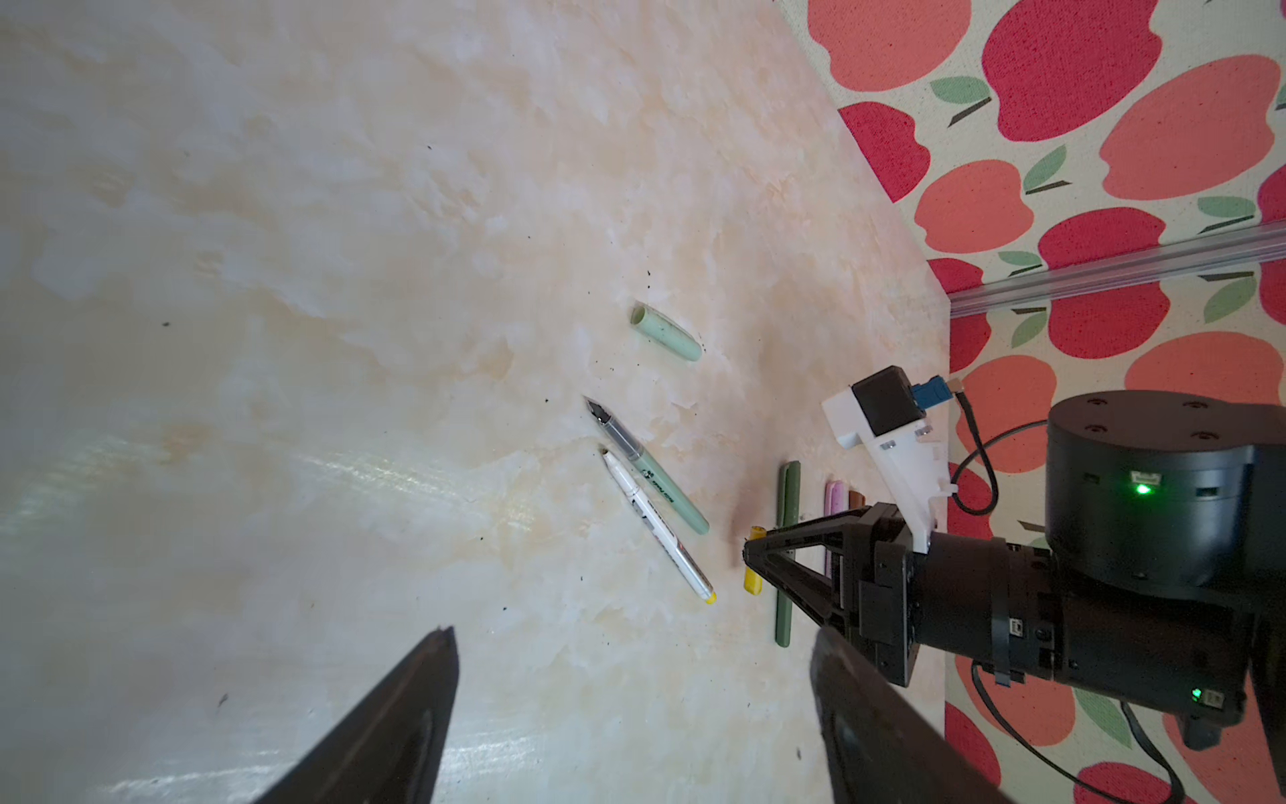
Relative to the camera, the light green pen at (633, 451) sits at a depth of 27 cm.
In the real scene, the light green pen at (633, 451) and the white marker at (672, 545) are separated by 7 cm, point to point.
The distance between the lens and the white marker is 29 cm.
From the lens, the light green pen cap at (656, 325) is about 28 cm away.
